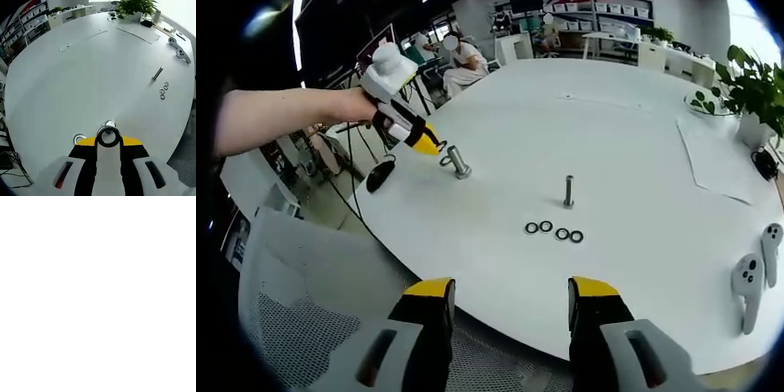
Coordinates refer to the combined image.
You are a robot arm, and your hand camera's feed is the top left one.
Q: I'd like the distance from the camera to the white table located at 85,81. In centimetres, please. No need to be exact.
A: Estimated at 25 cm.
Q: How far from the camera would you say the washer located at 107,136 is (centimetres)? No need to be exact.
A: Depth: 19 cm.
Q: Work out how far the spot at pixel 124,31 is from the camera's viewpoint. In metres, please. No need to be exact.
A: It's roughly 0.39 m from the lens.
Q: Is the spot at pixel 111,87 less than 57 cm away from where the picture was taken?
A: Yes
